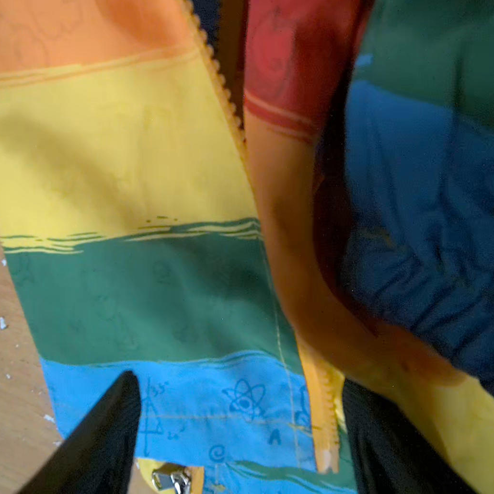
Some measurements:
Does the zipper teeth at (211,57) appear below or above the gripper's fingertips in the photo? above
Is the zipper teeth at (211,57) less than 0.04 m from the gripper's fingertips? nope
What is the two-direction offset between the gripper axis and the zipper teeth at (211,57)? 0.006 m left; 0.081 m up
